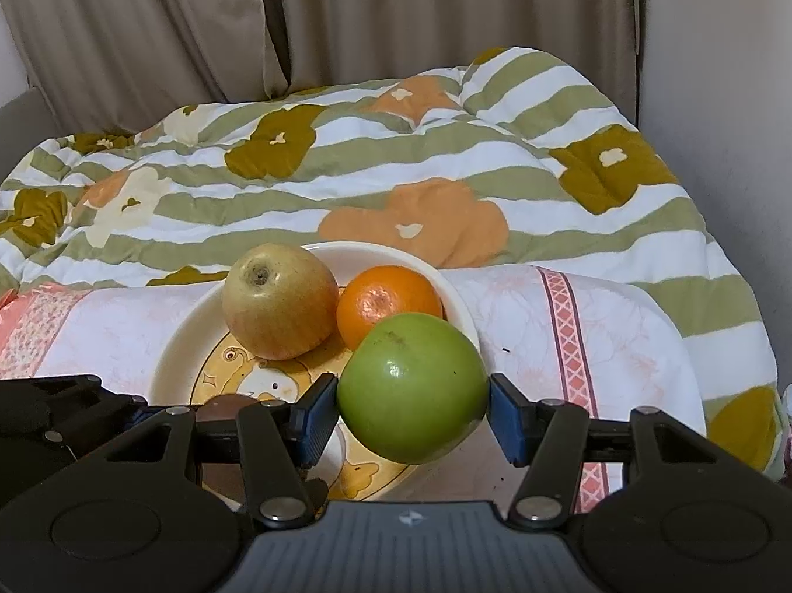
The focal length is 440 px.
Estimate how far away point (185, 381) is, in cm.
25.4
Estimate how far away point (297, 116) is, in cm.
92.0
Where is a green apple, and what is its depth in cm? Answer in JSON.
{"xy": [412, 387], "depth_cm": 11.8}
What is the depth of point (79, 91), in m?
1.202
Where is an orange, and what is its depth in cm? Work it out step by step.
Pixel: (388, 300)
Opposite edges: (336, 318), (431, 284)
Size in pixels = √((431 - 336)² + (318 - 284)²) = 101 px
Real size ≈ 5.7 cm
Distance from the camera = focal length × real size / size in pixels = 440 × 5.7 / 101 = 24.8 cm
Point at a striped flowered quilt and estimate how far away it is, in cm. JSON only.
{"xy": [403, 166], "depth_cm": 74.1}
